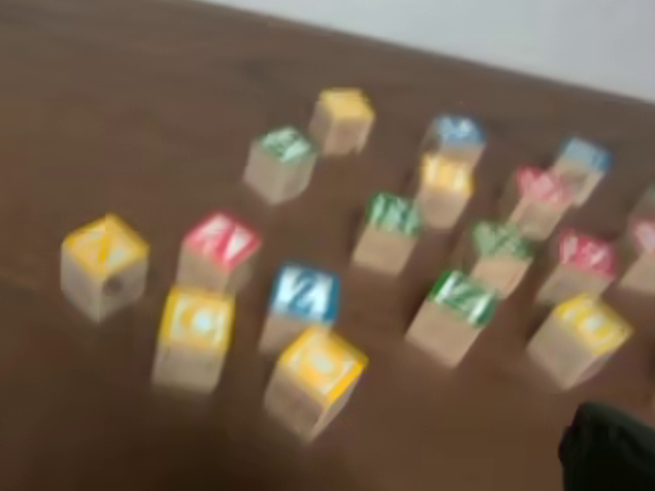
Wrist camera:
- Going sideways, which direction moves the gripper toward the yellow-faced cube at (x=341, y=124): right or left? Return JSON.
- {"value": "right"}
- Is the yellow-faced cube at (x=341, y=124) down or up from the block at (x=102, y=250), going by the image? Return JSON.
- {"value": "up"}
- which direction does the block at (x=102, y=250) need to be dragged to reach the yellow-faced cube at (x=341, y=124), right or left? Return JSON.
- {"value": "right"}
